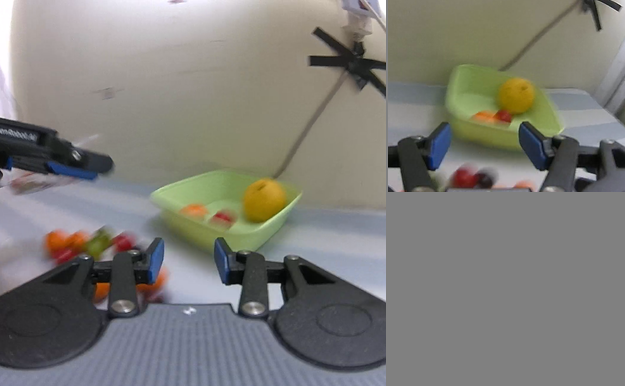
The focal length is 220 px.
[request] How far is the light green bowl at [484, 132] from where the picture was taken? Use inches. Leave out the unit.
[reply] 11.3
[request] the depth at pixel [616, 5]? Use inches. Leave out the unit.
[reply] 19.6
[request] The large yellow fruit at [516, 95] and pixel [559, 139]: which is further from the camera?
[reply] large yellow fruit at [516, 95]
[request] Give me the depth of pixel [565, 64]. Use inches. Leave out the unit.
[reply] 21.5
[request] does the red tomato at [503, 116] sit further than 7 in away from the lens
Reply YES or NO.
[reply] YES
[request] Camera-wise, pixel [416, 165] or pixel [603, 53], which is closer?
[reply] pixel [416, 165]
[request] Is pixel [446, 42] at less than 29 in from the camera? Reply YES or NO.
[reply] YES
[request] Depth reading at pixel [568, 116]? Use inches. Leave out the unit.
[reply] 18.8
